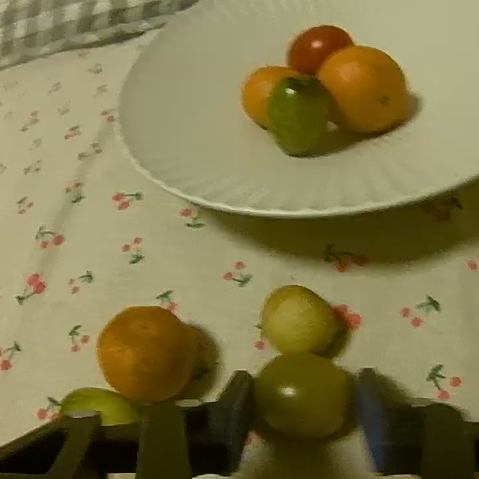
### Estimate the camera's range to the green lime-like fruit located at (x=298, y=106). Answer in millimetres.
Its depth is about 197 mm.

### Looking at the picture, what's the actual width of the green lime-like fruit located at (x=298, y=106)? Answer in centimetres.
About 2.6 cm.

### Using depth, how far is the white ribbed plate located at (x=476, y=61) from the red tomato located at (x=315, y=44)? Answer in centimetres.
roughly 8.1 cm

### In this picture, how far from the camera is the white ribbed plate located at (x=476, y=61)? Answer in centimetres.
Approximately 22.2 cm.

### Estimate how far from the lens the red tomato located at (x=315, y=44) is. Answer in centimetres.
Maybe 22.6 cm.

